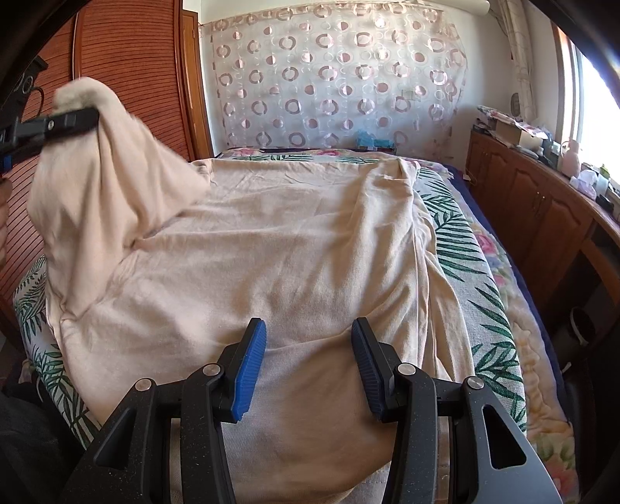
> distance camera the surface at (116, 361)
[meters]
0.105 meters.
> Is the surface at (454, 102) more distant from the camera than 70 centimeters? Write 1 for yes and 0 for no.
1
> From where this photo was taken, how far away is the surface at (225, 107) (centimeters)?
187.9 centimeters.
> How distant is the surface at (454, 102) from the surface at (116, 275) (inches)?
90.1 inches.
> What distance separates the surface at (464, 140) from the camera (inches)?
62.3 inches.
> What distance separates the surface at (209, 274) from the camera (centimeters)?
15.9 centimeters.
